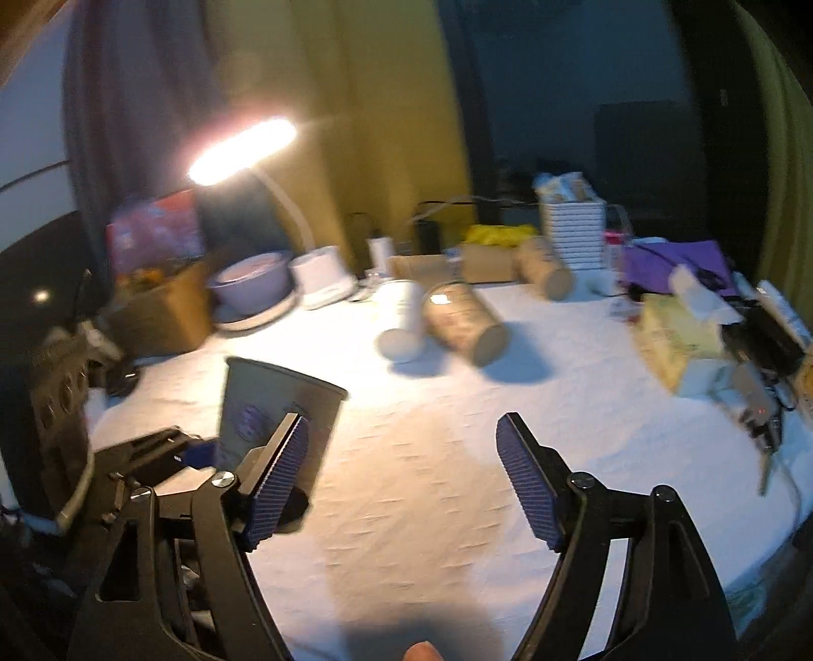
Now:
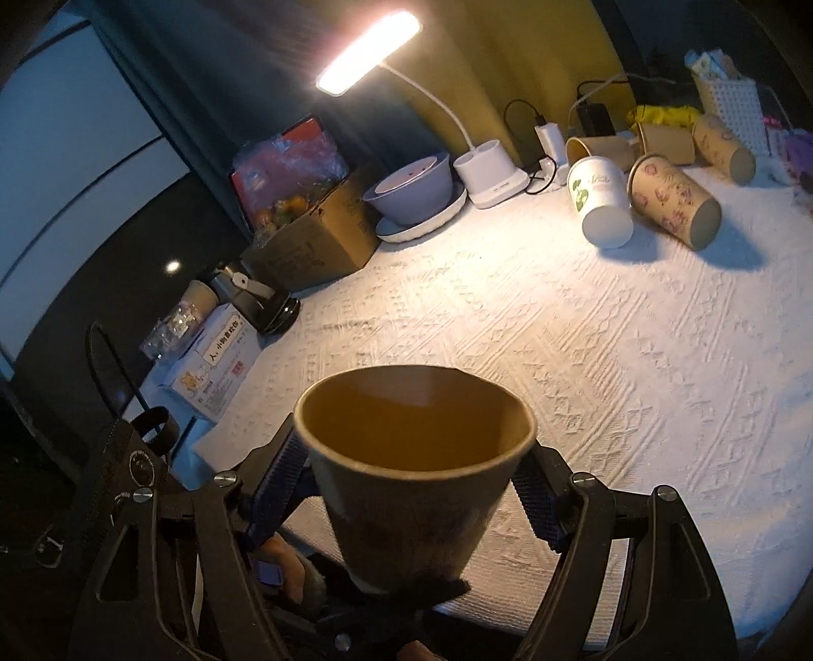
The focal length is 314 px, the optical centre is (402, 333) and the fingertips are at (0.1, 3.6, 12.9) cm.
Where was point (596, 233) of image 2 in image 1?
[386, 350]
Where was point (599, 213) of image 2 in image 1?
[391, 333]
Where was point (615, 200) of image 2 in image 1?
[407, 323]
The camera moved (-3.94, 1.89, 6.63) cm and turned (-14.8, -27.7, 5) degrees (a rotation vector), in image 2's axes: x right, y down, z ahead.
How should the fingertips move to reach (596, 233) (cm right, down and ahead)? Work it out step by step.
Match in image 1: (386, 350)
Lens distortion: too large to triangulate
Depth: about 24.0 cm
Right of the camera: about 18.1 cm
Down from the camera: about -9.3 cm
Offset = (right, down, depth) - fingertips = (18.1, -9.3, 24.0) - (0.1, 3.6, 12.9) = (18.0, -12.9, 11.1) cm
Between the fingers? no
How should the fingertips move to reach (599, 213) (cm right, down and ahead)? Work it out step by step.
Match in image 1: (391, 333)
Lens distortion: too large to triangulate
Depth: about 22.4 cm
Right of the camera: about 17.5 cm
Down from the camera: about -10.7 cm
Offset = (right, down, depth) - fingertips = (17.5, -10.7, 22.4) - (0.1, 3.6, 12.9) = (17.4, -14.3, 9.5) cm
Between the fingers? no
